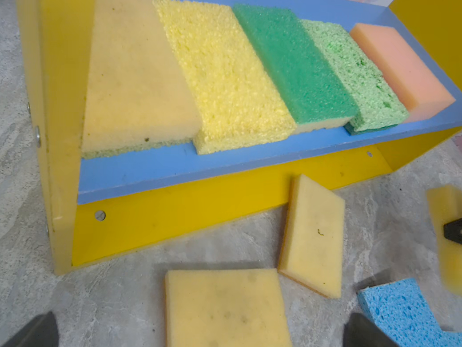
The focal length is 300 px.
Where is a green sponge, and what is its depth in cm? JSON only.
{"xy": [314, 94], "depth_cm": 22.8}
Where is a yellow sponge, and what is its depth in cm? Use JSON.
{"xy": [246, 116], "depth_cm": 19.3}
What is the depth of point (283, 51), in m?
0.24
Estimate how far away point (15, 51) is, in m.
0.35
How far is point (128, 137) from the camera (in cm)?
15.6
